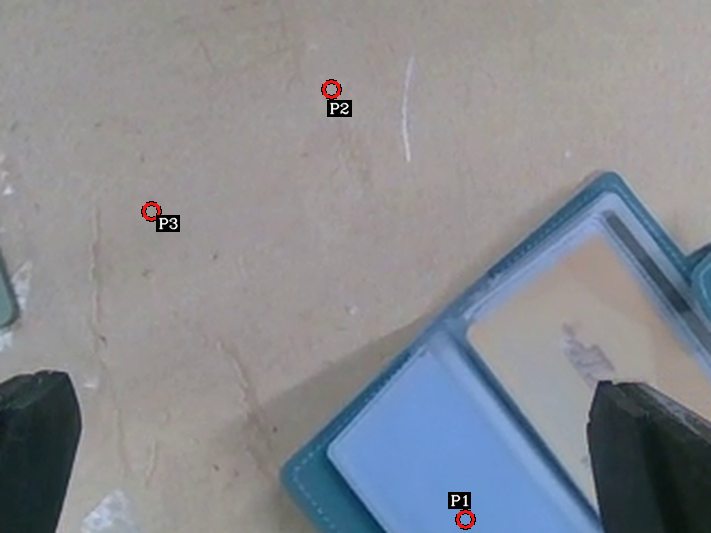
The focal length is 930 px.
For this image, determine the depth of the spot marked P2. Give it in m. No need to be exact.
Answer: 0.31 m.
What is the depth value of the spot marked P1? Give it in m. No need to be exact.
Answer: 0.28 m.
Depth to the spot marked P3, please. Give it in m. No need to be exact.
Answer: 0.30 m.
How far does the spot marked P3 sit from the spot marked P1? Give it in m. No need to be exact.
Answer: 0.14 m.
